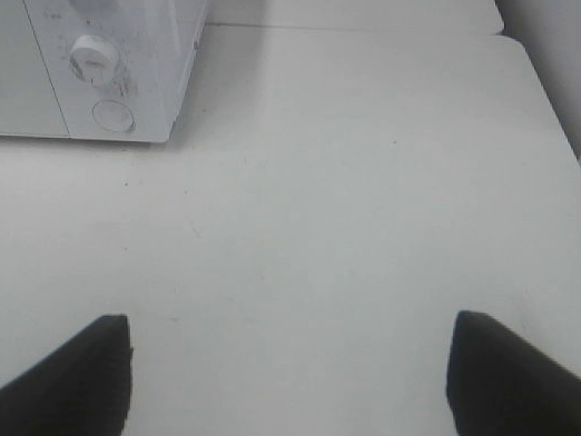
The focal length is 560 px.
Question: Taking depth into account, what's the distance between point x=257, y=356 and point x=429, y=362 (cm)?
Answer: Somewhere around 12.2 cm.

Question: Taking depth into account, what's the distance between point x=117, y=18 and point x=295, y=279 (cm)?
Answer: Somewhere around 24.8 cm.

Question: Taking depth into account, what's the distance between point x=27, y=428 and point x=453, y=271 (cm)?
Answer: Somewhere around 41.3 cm.

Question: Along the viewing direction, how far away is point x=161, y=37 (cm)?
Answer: Somewhere near 47.7 cm.

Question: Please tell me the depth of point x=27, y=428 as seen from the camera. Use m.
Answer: That's 0.075 m.

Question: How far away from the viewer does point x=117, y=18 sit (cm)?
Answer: The depth is 43.3 cm.

